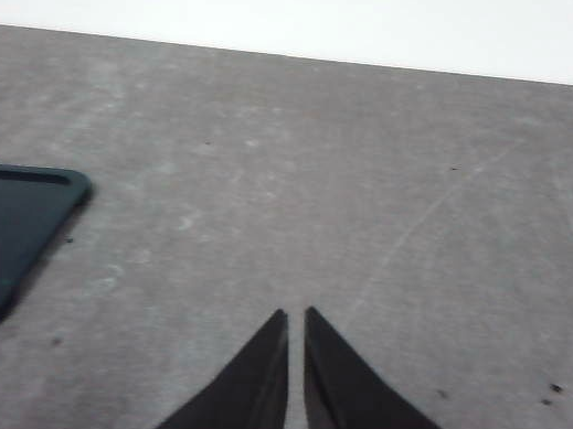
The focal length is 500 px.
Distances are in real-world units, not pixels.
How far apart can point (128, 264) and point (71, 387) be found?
9.0 centimetres

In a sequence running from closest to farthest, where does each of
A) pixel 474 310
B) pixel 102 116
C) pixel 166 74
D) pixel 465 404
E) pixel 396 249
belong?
1. pixel 465 404
2. pixel 474 310
3. pixel 396 249
4. pixel 102 116
5. pixel 166 74

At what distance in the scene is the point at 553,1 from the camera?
640 millimetres

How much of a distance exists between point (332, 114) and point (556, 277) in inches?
11.26

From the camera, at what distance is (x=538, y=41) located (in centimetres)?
67.0

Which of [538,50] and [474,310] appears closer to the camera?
[474,310]

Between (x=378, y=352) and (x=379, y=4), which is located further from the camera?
(x=379, y=4)

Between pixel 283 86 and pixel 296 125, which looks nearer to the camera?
pixel 296 125

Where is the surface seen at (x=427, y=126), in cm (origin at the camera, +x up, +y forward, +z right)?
(9.6, 53.8, 15.4)

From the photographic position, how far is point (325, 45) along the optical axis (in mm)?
688

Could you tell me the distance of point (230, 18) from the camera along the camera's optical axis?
2.211 feet

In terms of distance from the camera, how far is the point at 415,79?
26.26 inches

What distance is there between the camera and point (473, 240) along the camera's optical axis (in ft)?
1.199

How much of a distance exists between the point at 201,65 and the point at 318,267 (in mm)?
401

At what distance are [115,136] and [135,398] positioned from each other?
0.280 metres

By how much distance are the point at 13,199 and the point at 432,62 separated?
56.0 centimetres

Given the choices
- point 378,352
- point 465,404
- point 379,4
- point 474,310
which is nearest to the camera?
point 465,404

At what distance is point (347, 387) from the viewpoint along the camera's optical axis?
0.276 ft

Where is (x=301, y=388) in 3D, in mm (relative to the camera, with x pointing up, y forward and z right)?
(-86, 249, 8)

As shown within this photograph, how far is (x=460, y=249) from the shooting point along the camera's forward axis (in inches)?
14.03

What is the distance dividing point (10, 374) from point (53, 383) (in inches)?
0.86

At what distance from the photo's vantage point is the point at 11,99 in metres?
0.495

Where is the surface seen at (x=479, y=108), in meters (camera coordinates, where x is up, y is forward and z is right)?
(0.128, 0.595, 0.232)
